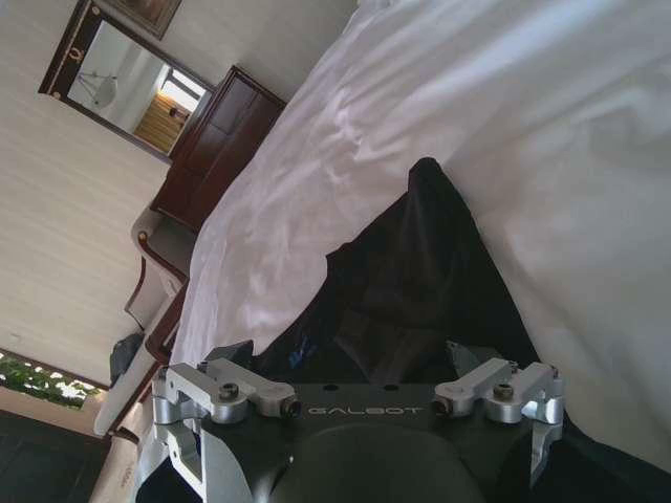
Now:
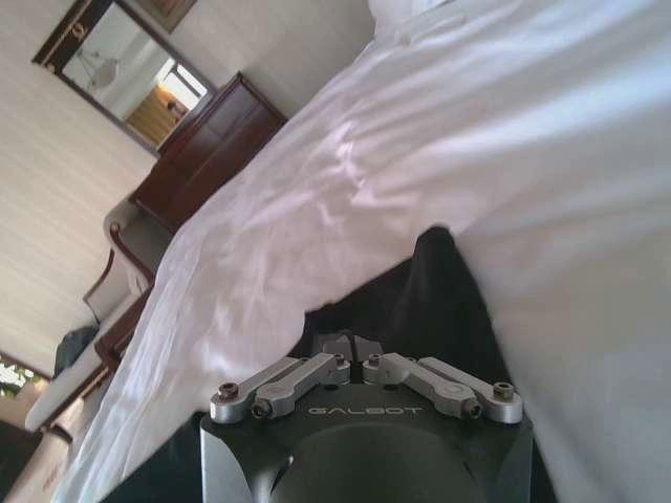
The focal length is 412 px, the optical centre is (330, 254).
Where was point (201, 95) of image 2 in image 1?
[201, 96]
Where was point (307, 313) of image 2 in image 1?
[328, 256]
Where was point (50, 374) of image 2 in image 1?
[108, 384]
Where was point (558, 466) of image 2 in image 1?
[527, 306]
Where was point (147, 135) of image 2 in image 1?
[156, 144]
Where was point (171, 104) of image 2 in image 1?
[173, 110]
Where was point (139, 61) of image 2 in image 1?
[136, 73]
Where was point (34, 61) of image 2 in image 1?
[40, 91]
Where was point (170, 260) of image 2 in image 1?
[200, 252]
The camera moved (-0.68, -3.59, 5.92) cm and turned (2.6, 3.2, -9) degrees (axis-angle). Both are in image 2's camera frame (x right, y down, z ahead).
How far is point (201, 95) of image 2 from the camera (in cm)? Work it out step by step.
In image 1: (201, 96)
Lens distortion: small
Without the rotation = (201, 96) rotated by (-2.6, -3.2, 9) degrees = (203, 95)
Parallax in x = 203 - 201 = 2 px, too small to triangulate
Depth ~ 299.3 cm
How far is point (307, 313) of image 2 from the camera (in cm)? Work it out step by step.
In image 1: (328, 256)
Lens distortion: small
Without the rotation = (328, 256) rotated by (-2.6, -3.2, 9) degrees = (303, 273)
Parallax in y = 273 - 313 = -40 px
Pixels from centre = 273 - 254 = 19 px
Depth = (focal length * move down - pixels from centre * move ahead) / parallax = (412 * (-3.59) - 19 * 5.92) / (-40) = (-1479.08 - 112.48) / (-40) = -1591.56 / (-40) = 39.8 cm
